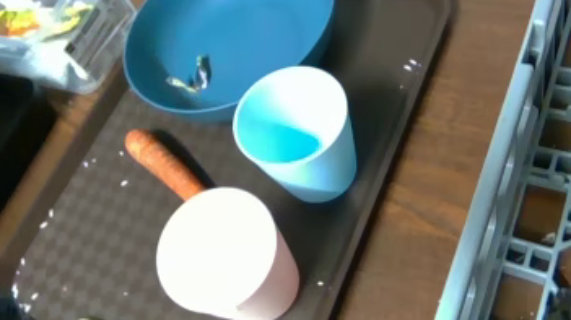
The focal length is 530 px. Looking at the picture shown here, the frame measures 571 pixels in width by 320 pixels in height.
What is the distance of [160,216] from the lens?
441mm

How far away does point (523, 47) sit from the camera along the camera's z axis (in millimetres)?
294

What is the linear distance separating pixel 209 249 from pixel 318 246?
0.097m

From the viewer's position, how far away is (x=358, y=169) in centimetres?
40.1

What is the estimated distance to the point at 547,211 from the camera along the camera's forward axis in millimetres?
340

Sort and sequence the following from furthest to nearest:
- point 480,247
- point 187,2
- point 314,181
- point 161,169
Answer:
point 187,2 → point 161,169 → point 314,181 → point 480,247

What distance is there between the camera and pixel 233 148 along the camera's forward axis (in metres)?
0.450

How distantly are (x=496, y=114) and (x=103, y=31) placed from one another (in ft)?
1.253

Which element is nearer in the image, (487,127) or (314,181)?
(314,181)

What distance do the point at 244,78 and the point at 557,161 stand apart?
0.264 m

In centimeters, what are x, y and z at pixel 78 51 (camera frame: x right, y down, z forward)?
(-20.3, -10.7, 51.0)

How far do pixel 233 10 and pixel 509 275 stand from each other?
0.349 metres

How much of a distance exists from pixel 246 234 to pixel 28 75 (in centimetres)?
37.0

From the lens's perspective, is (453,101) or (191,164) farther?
(191,164)

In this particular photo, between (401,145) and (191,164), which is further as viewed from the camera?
(191,164)

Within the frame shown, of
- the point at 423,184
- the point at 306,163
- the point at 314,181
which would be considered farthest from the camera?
the point at 423,184

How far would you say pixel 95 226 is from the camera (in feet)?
1.502

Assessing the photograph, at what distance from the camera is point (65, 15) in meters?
0.489

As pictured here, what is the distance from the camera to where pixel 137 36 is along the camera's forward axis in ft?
1.616

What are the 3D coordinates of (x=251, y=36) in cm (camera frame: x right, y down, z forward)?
(-3.3, -11.9, 50.2)

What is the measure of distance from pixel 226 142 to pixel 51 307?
0.199 m

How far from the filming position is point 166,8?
0.511 metres

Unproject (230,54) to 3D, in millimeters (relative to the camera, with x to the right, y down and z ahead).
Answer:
(-53, -101, 501)
